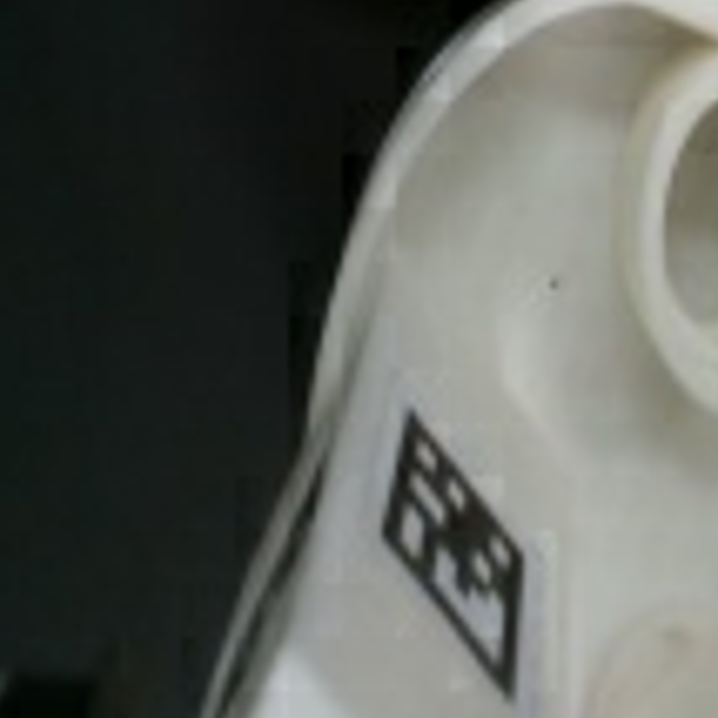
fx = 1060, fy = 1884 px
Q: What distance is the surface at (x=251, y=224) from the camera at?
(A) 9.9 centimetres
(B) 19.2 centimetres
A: B
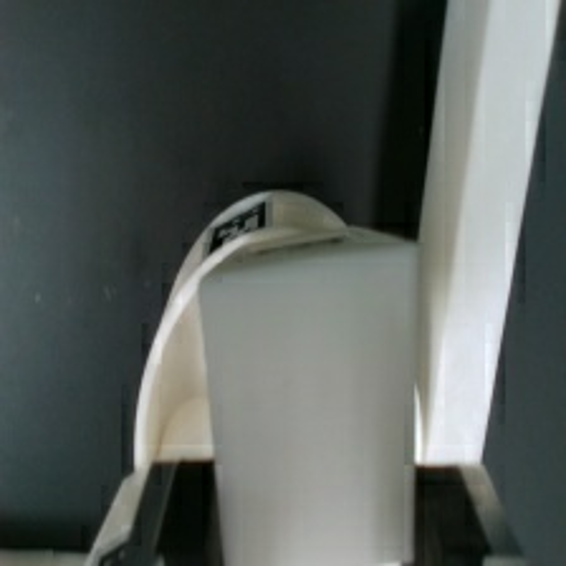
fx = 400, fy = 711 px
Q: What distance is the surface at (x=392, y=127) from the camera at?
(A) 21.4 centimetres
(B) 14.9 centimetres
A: B
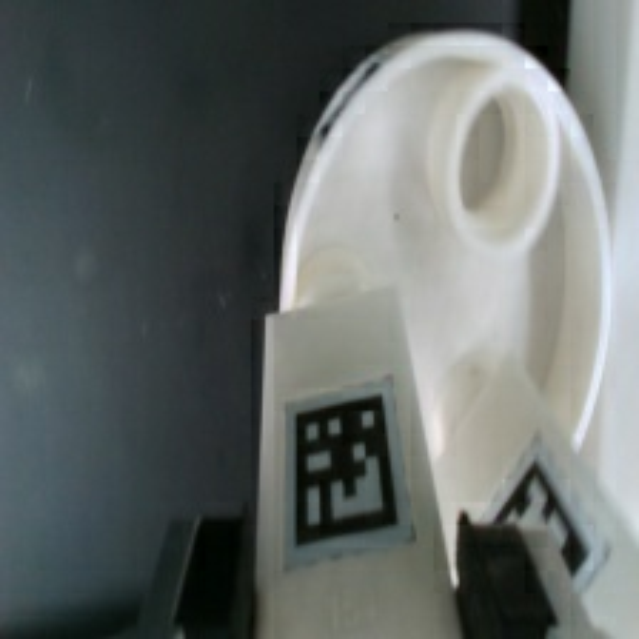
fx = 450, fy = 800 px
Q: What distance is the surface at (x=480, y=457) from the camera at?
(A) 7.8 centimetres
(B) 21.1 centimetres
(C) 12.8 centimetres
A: C
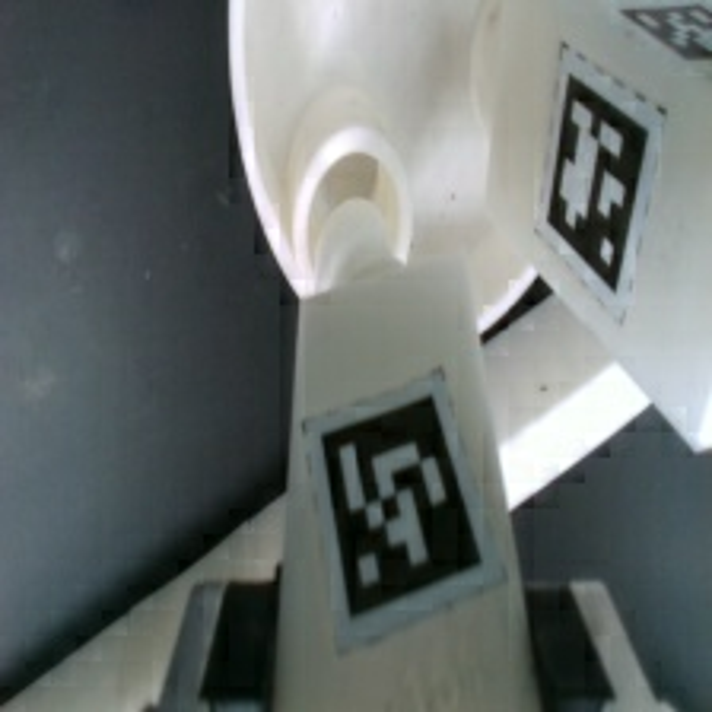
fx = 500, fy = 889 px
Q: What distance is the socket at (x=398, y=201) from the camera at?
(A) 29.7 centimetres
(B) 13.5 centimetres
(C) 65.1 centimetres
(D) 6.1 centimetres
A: B
